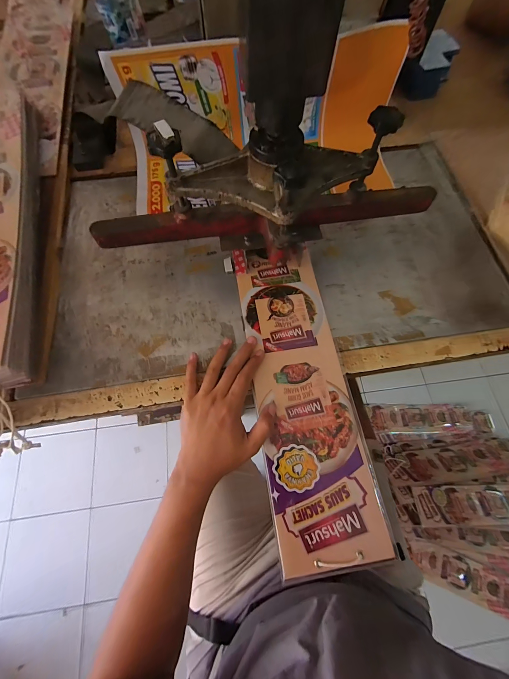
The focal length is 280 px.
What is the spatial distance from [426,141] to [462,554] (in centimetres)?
140.5

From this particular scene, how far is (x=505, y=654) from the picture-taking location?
1.036 m

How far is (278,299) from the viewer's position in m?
0.422

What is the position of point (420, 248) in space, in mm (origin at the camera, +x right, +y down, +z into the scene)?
(282, -155, 467)

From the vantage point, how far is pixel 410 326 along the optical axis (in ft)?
1.353

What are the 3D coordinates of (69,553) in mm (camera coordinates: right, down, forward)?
(-714, 824, 1064)

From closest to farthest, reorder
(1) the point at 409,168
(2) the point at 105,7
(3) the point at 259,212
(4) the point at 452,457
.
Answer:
(3) the point at 259,212, (2) the point at 105,7, (1) the point at 409,168, (4) the point at 452,457

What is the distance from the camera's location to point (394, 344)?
1.322ft

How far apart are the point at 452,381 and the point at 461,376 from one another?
51mm

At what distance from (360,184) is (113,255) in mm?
391

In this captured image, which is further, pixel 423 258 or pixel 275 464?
pixel 423 258

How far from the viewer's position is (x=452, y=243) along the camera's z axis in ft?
1.551

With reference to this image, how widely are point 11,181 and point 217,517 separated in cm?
65.2

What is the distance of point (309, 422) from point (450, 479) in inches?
41.40

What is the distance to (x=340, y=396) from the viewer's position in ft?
1.210

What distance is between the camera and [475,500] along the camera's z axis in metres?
1.022

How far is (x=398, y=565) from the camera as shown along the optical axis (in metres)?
0.462

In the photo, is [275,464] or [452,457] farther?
[452,457]

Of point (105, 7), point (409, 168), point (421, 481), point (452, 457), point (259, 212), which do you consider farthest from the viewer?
point (452, 457)

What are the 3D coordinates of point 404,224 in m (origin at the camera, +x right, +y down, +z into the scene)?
(0.265, -0.202, 0.486)

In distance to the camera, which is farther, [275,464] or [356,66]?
[356,66]

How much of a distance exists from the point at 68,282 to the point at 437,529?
134.1 centimetres

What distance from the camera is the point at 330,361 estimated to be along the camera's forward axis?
388mm
